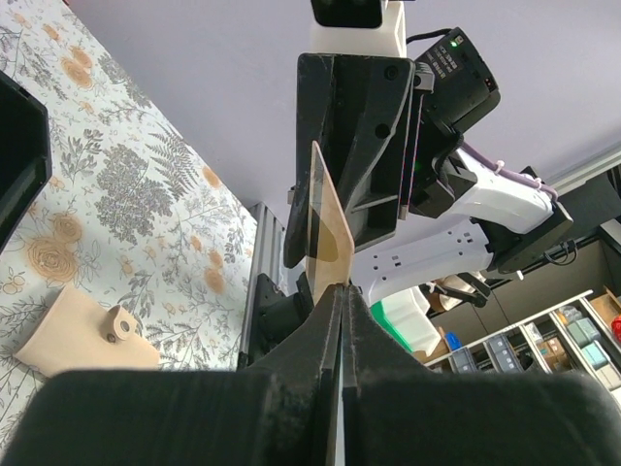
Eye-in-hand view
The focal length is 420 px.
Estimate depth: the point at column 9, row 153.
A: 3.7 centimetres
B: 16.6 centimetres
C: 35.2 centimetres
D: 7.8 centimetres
C

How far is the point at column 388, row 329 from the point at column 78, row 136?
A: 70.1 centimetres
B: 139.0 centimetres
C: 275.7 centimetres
A

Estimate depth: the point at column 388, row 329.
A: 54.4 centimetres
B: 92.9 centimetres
B

